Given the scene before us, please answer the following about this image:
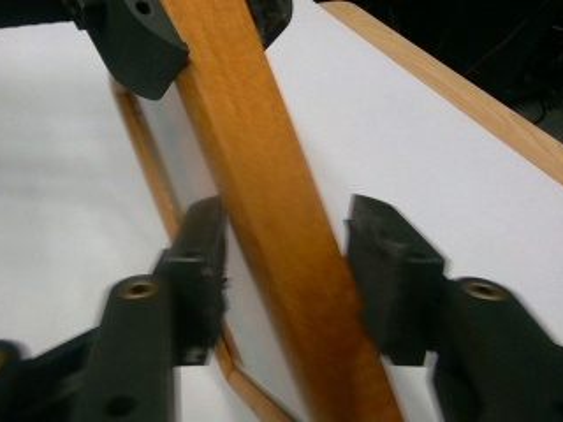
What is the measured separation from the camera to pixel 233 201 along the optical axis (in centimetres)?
9.2

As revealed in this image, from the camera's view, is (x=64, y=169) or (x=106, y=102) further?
(x=106, y=102)

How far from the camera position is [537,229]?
11.73 inches

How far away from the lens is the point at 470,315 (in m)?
0.063

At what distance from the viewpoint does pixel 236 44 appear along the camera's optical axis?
8.8 centimetres

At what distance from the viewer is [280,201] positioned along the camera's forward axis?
0.091 m

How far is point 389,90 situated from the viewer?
1.336 ft

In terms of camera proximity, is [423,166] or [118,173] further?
[423,166]

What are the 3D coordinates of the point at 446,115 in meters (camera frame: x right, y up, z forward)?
(0.160, 0.094, 0.387)

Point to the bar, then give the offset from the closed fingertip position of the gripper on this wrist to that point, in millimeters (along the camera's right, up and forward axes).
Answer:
(247, 132), offset (-7, 25, -24)

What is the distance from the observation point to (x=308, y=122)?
0.354 meters

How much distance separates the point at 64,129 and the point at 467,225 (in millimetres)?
329

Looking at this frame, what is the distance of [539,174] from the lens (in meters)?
0.342

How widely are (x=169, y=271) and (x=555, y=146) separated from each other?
45.4 cm

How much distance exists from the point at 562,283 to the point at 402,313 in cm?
25.1

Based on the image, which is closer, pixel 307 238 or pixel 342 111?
pixel 307 238

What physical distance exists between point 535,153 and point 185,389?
38.8 centimetres

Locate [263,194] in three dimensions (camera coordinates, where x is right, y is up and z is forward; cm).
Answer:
(-0.5, 0.4, 9.0)
